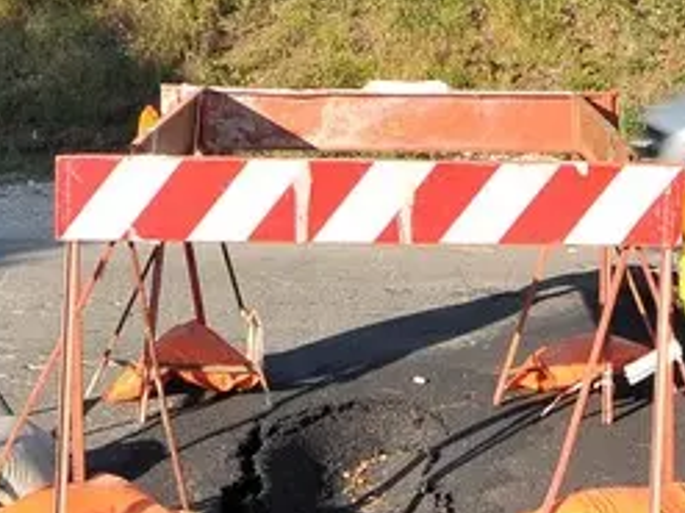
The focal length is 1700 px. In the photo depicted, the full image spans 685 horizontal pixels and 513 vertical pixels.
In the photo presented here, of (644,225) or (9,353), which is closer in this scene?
(644,225)

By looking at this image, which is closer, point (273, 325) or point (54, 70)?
point (273, 325)

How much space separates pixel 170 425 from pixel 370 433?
0.84m

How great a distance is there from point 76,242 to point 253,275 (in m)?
4.22

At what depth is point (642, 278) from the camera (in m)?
7.91

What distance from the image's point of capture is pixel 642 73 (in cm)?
1354

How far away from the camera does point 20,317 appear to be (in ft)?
25.9

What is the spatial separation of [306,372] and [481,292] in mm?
1652

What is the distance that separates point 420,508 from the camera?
17.5 feet

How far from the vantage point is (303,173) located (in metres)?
4.38

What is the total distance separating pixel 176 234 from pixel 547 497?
1.41 meters

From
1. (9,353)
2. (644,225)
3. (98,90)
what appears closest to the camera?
(644,225)

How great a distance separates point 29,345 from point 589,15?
25.9ft

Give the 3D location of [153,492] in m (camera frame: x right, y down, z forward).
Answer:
(-0.60, 0.75, 5.52)

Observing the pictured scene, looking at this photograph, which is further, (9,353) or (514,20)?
(514,20)

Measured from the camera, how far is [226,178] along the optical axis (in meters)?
4.40

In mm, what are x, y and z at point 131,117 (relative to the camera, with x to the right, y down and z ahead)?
(-1555, -1031, 12857)

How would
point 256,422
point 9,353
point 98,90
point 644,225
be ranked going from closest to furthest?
1. point 644,225
2. point 256,422
3. point 9,353
4. point 98,90

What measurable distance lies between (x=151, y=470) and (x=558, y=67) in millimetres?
8621

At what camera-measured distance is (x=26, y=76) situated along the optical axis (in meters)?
13.2

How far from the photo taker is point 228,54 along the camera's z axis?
45.2ft

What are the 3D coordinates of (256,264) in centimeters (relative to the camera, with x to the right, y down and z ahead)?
(-44, 4, 894)

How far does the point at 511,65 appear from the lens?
45.1 ft
